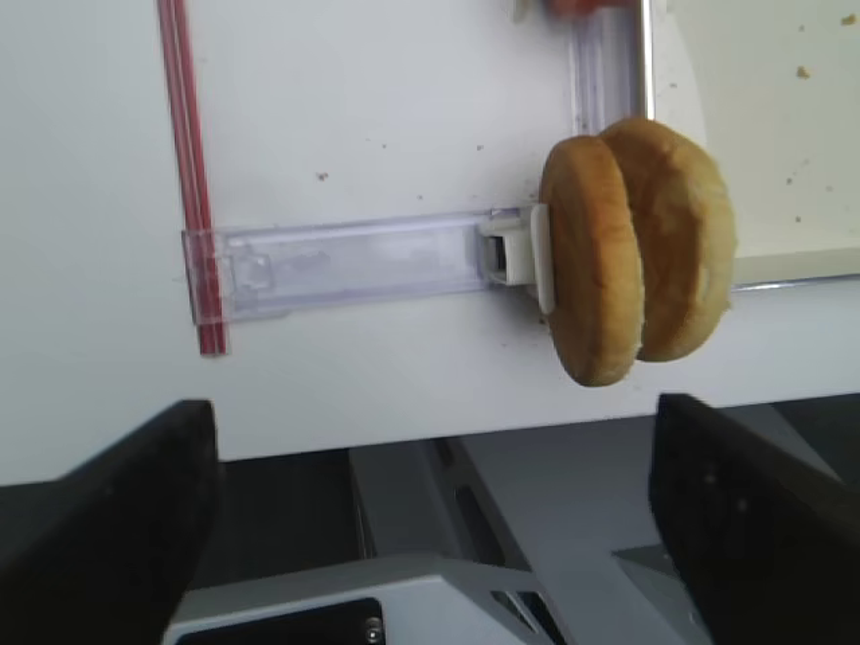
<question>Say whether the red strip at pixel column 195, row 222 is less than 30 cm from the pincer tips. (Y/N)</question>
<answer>Y</answer>
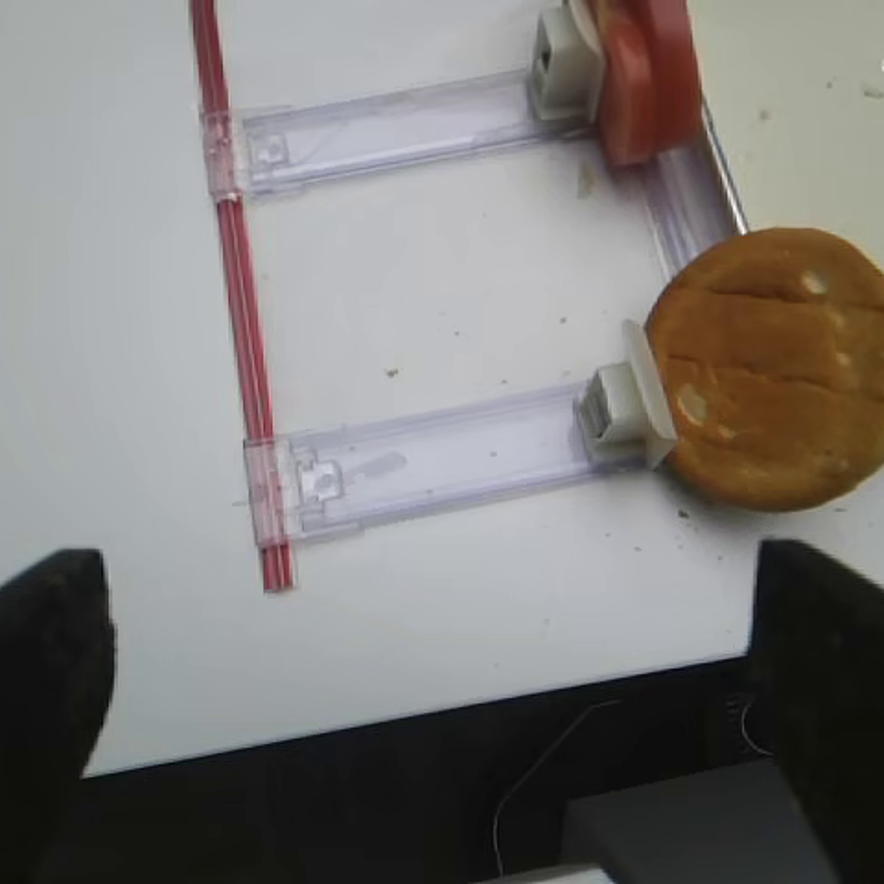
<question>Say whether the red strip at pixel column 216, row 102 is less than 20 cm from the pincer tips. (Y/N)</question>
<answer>N</answer>
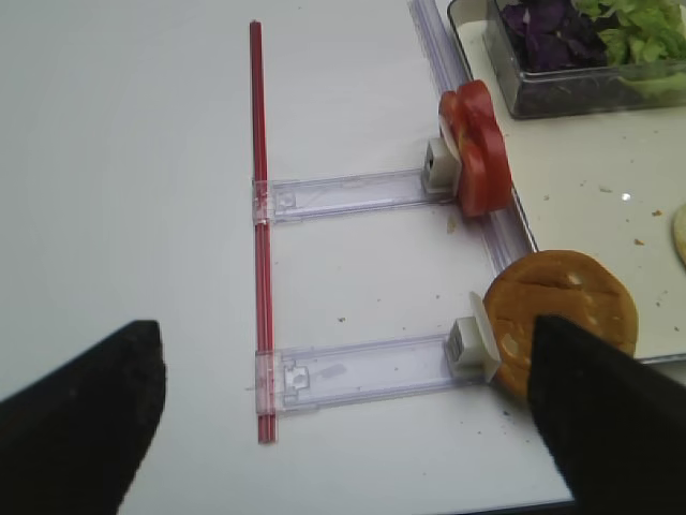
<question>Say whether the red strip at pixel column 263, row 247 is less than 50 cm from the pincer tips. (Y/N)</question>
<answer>Y</answer>
